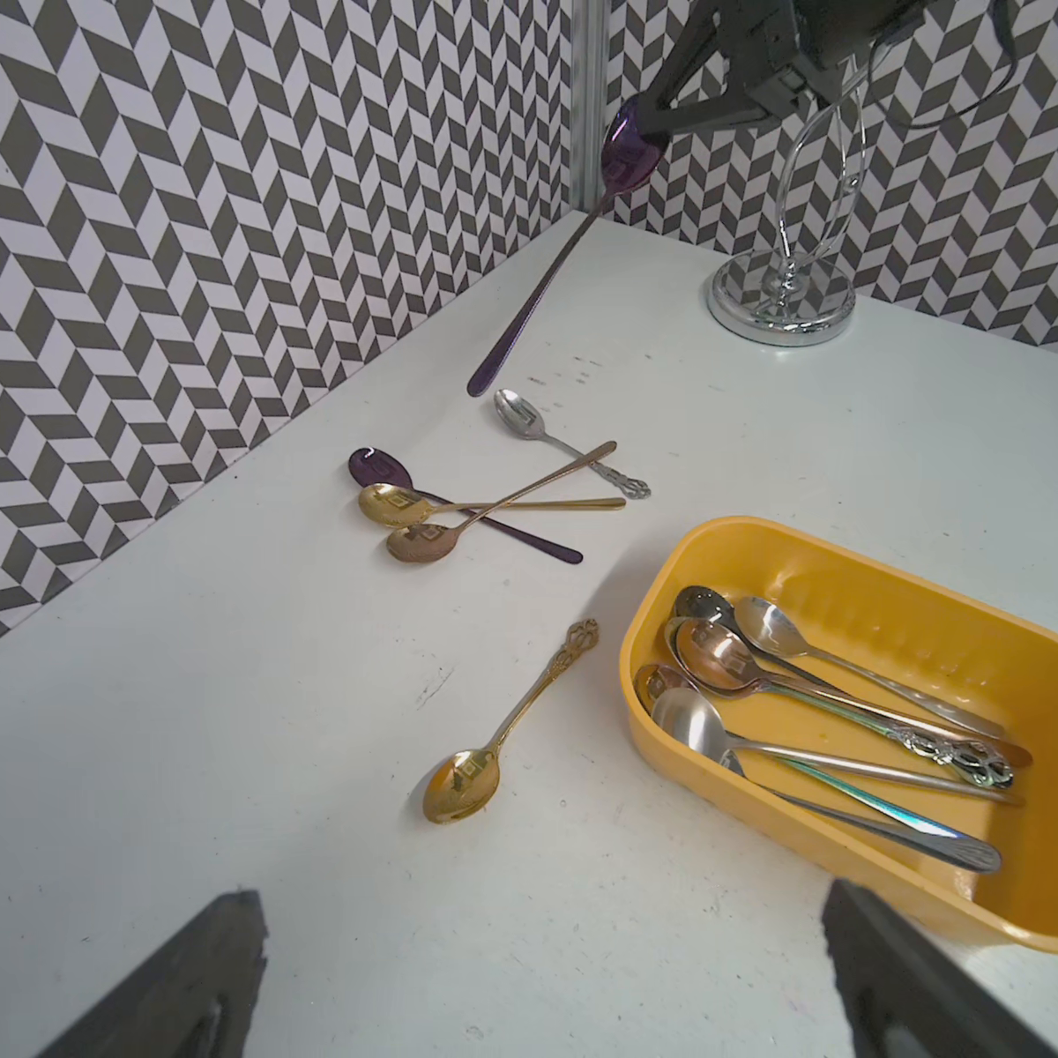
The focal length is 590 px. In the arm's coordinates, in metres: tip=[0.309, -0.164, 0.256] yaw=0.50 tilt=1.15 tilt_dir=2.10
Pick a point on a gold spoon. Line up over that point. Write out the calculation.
Gold spoon: at (464, 784)
Spot straight below the gripper: (535, 1011)
Offset right in the image ≈ -0.035 m
Offset up in the image ≈ 0.098 m
Image right, in the arm's axes = (cos(yaw), sin(yaw)) = (cos(0.50), sin(0.50)) = (0.878, 0.479)
Image up, in the arm's axes = (-sin(yaw), cos(yaw)) = (-0.479, 0.878)
Move = offset right × image right + offset up × image up = -0.035 × (0.878, 0.479) + 0.098 × (-0.479, 0.878) = (-0.078, 0.069) m
New position = tip + move = (0.309, -0.164) + (-0.078, 0.069) = (0.231, -0.095) m
Length of the move = √((-0.078)² + 0.069²) = 0.104 m
Lined up to begin with (within 0.02 m)? 0.104 ≥ 0.02, so no
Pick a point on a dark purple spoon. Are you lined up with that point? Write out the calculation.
Dark purple spoon: at (376, 468)
Spot straight below the gripper: (535, 1011)
Offset right in the image ≈ -0.115 m
Offset up in the image ≈ 0.342 m
Image right, in the arm's axes = (cos(yaw), sin(yaw)) = (cos(0.50), sin(0.50)) = (0.878, 0.479)
Image up, in the arm's axes = (-sin(yaw), cos(yaw)) = (-0.479, 0.878)
Move = offset right × image right + offset up × image up = -0.115 × (0.878, 0.479) + 0.342 × (-0.479, 0.878) = (-0.265, 0.245) m
New position = tip + move = (0.309, -0.164) + (-0.265, 0.245) = (0.044, 0.081) m
Length of the move = √((-0.265)² + 0.245²) = 0.361 m
Lined up (within 0.02 m)? 0.361 ≥ 0.02, so no
